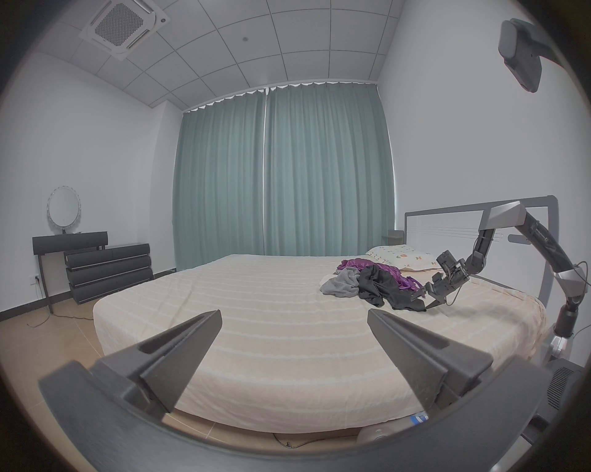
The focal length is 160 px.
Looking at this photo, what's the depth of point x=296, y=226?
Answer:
6.5 ft
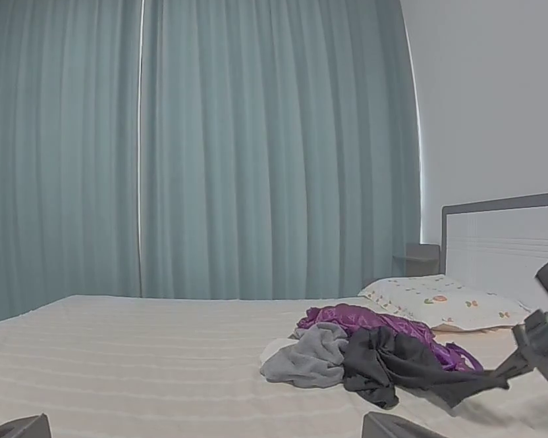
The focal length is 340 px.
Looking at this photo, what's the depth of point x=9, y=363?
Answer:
2.1 ft
